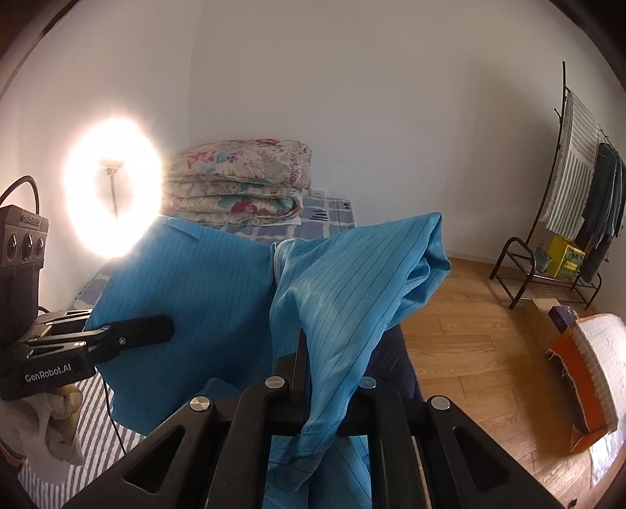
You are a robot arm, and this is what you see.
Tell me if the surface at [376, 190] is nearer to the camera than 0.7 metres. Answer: no
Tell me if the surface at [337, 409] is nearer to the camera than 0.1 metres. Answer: yes
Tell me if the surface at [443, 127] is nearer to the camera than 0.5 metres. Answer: no
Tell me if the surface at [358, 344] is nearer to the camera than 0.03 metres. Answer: no
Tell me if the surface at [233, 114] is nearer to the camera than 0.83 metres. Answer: no
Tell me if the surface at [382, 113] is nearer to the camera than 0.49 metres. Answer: no
